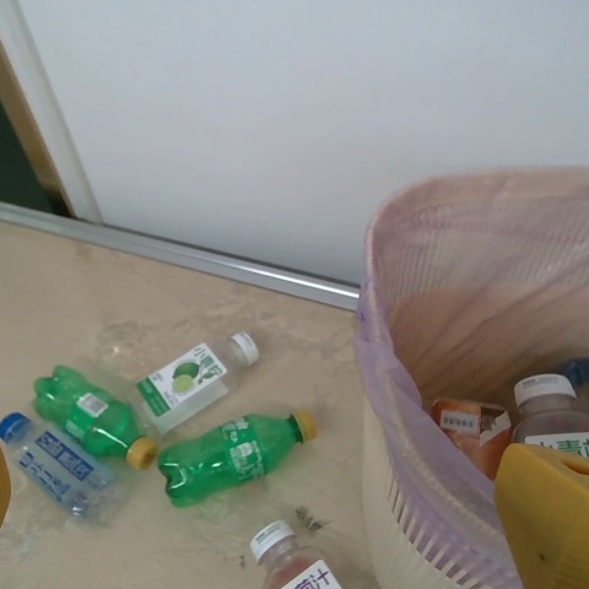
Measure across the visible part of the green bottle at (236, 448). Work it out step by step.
Physical size ≈ 5.6 cm
Edge pixels: (226, 424), (249, 479)
Size in the image = √((249 − 226)² + (479 − 424)²) = 60 px
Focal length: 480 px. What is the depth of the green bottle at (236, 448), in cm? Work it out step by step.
Depth = focal length × physical size ÷ size in the image = 480 × 5.6 ÷ 60 = 44.8 cm
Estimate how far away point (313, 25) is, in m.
0.500
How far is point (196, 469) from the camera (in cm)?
45.8
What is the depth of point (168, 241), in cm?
85.9
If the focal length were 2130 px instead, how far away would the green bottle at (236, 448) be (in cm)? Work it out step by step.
Depth = focal length × physical size ÷ size in the image = 2130 × 5.6 ÷ 60 = 198.8 cm
